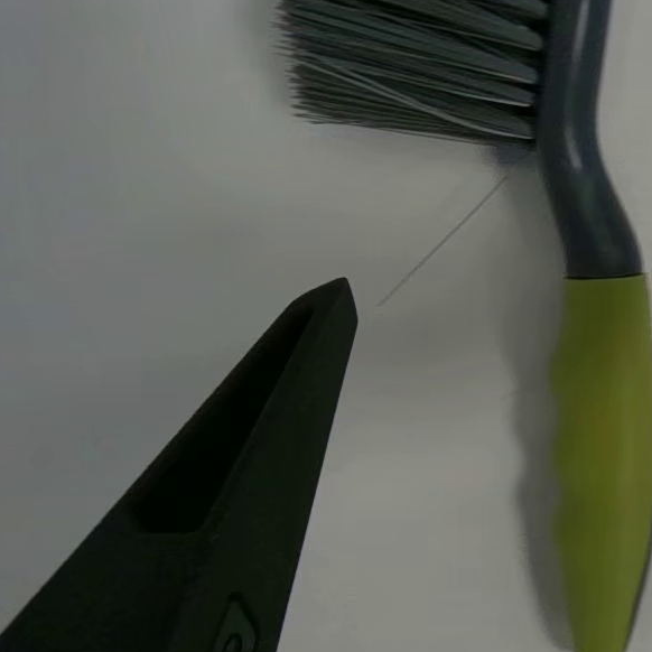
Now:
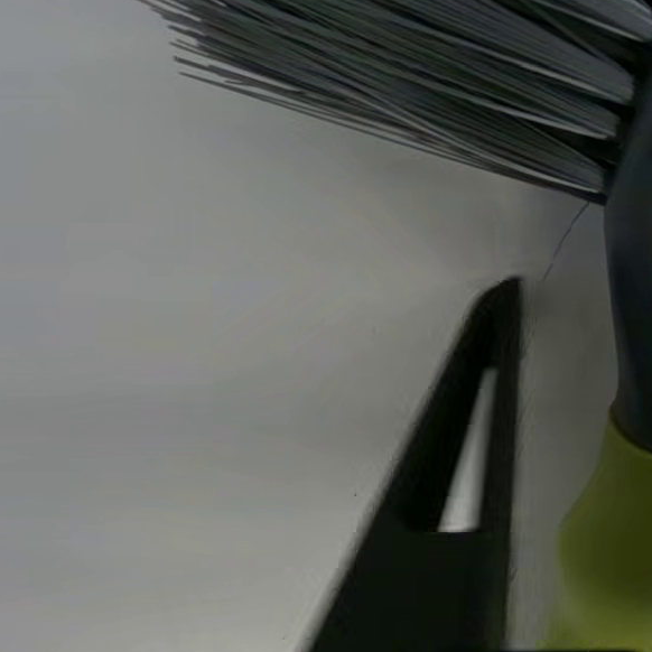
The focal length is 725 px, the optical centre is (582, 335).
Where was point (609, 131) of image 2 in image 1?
[528, 102]
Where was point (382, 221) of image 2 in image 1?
[405, 204]
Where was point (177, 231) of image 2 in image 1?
[278, 232]
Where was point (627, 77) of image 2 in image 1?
[535, 76]
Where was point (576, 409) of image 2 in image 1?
[545, 304]
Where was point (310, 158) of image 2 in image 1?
[357, 173]
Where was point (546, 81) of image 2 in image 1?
[493, 84]
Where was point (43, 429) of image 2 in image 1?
[195, 384]
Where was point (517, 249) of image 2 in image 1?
[490, 207]
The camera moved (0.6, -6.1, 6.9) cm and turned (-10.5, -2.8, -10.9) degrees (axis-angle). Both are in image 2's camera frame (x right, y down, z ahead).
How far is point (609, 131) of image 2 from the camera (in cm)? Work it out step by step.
Same point in image 1: (528, 102)
Lens distortion: small
With the camera's turn undone = (528, 102) rotated by (10.5, 2.8, 10.9) degrees = (622, -58)
Parallax in y = -58 - 131 = -189 px
Pixels from centre = -58 - 335 = -393 px
Depth = (focal length * move down - pixels from centre * move ahead) / parallax = (725 * (-6.1) - (-393) * 6.9) / (-189) = (-4422.5 - (-2711.7)) / (-189) = -1710.8 / (-189) = 9.1 cm
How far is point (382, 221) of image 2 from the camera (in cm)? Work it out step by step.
Same point in image 1: (405, 204)
Lens distortion: small
With the camera's turn undone = (405, 204) rotated by (10.5, 2.8, 10.9) degrees = (475, 33)
Parallax in y = 33 - 221 = -188 px
Pixels from centre = 33 - 335 = -302 px
Depth = (focal length * move down - pixels from centre * move ahead) / parallax = (725 * (-6.1) - (-302) * 6.9) / (-188) = (-4422.5 - (-2083.8)) / (-188) = -2338.7 / (-188) = 12.4 cm
